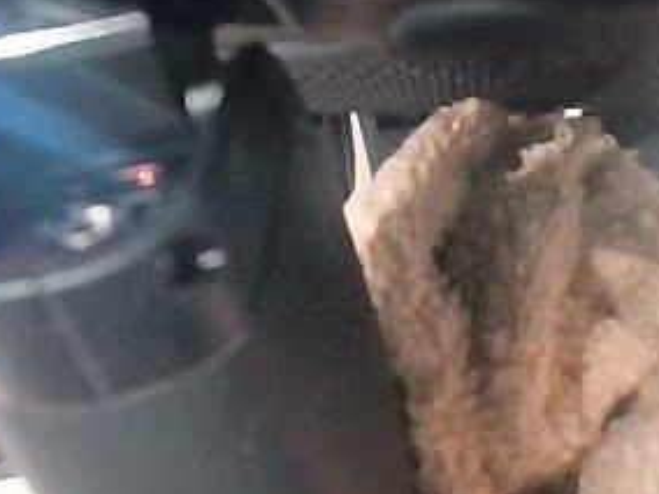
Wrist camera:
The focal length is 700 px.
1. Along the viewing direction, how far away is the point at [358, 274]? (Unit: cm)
~6.7 centimetres
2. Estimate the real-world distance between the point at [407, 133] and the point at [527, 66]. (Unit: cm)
~2.8 centimetres
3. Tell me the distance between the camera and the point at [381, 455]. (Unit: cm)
~6.8 centimetres
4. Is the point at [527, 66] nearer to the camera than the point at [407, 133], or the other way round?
the point at [527, 66]
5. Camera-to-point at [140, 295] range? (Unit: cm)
~4.9 centimetres
